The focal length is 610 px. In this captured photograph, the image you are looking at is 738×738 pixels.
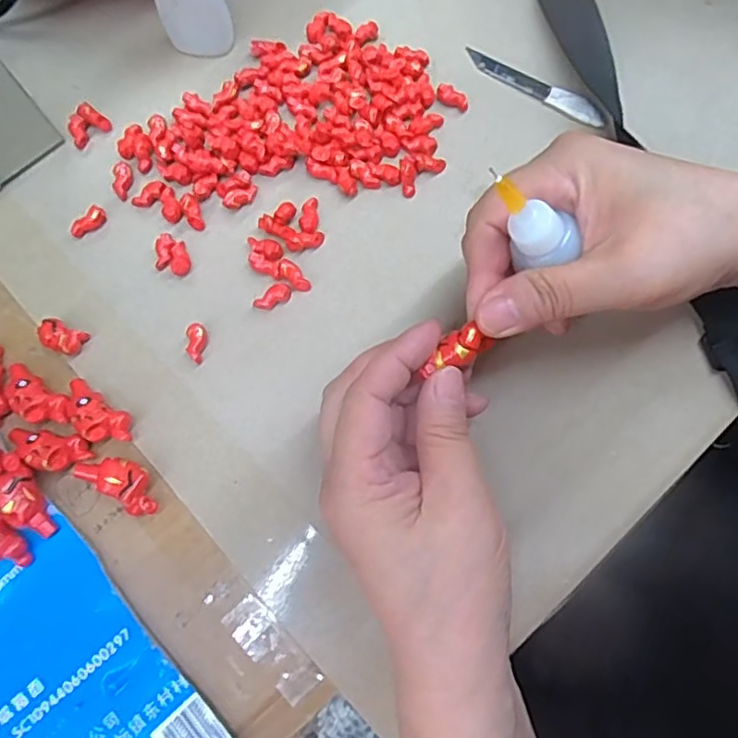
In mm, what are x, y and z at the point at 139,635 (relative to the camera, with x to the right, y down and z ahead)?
(-96, 112, 254)

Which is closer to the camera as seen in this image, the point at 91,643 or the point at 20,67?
the point at 91,643

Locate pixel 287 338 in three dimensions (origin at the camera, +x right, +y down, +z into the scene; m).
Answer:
(-0.039, -0.015, 0.288)

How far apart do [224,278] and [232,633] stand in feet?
0.531

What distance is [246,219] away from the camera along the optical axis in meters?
0.305

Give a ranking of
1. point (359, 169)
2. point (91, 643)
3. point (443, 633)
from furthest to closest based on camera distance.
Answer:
1. point (359, 169)
2. point (91, 643)
3. point (443, 633)

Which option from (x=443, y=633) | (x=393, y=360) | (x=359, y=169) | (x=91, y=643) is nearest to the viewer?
(x=443, y=633)

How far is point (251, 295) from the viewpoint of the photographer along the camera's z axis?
295 millimetres

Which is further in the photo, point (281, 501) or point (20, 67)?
point (20, 67)

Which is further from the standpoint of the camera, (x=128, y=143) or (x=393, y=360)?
(x=128, y=143)

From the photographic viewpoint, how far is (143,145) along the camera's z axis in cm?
30.9

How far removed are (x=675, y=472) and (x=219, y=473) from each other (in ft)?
0.674

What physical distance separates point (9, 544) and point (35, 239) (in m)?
0.150

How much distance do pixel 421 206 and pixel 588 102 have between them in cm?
10.2

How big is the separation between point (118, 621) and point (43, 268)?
0.568 feet

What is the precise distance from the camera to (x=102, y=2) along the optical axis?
340 mm

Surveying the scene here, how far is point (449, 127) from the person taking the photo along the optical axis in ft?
1.038

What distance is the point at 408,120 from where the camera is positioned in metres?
0.315

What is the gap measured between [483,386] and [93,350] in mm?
184

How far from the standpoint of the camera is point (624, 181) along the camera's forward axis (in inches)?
8.11

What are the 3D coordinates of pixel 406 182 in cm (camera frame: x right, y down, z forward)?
(1.9, -9.3, 30.5)

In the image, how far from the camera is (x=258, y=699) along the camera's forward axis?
0.824 ft

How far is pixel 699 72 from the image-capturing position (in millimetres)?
320
